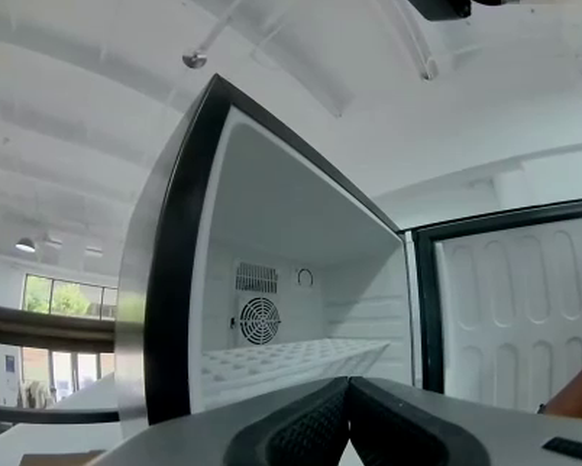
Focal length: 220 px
### hey which is further back, the spot at pixel (x=435, y=104) or the round fan vent at (x=259, y=322)
The spot at pixel (x=435, y=104), by depth.

### hey which is further back, the spot at pixel (x=534, y=157) or the spot at pixel (x=310, y=152)
The spot at pixel (x=534, y=157), by depth.

### hey which is further back, the spot at pixel (x=252, y=84) or the door at (x=534, y=310)
The spot at pixel (x=252, y=84), by depth.

### hey which is further back, the spot at pixel (x=439, y=148) or the spot at pixel (x=455, y=274)
The spot at pixel (x=439, y=148), by depth.

### Find the distance between the spot at pixel (x=277, y=93) and the camera. Use cm.
Depth: 274.2 centimetres.

### Give the 3D distance separating the door at (x=534, y=310) and the round fan vent at (x=259, y=322). Use cm.
~50.6 centimetres

### In three-dimensional space, how far apart are the spot at pixel (x=439, y=148) and the spot at pixel (x=310, y=152)? Use cm.
Roughly 212.0 centimetres.

